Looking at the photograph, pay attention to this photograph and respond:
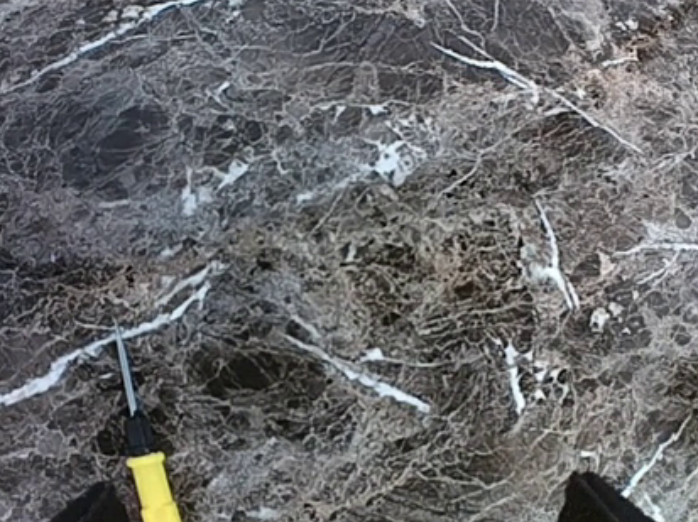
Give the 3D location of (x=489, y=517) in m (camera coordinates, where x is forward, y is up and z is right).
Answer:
(0.290, -0.141, 0.076)

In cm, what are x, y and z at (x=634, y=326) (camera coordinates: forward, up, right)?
(33.8, -4.5, 18.1)

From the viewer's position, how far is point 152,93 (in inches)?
12.42

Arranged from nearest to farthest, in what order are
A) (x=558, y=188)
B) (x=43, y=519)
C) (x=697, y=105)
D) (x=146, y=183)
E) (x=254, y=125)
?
(x=43, y=519) < (x=146, y=183) < (x=254, y=125) < (x=558, y=188) < (x=697, y=105)

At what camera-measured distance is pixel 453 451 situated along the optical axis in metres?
0.296

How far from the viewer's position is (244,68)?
331mm

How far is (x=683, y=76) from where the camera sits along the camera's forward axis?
1.351 feet

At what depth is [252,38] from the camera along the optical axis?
1.108 ft

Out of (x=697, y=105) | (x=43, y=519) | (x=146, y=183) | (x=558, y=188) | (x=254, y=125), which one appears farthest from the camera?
(x=697, y=105)

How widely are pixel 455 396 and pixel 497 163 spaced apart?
14.4cm

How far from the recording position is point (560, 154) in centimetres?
36.1

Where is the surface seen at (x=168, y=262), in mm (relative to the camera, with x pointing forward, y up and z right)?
(293, -2, -94)

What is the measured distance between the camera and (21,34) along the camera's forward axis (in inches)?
12.13

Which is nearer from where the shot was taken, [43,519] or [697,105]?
[43,519]

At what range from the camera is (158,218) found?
0.298m

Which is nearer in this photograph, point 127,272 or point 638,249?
point 127,272

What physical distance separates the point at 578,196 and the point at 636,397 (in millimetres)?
134

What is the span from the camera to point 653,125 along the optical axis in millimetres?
387

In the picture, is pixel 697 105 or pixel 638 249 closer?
pixel 638 249

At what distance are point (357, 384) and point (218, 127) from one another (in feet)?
0.529

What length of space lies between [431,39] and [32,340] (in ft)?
1.001

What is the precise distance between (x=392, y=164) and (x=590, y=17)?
227 millimetres

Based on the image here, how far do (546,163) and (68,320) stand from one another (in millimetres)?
299
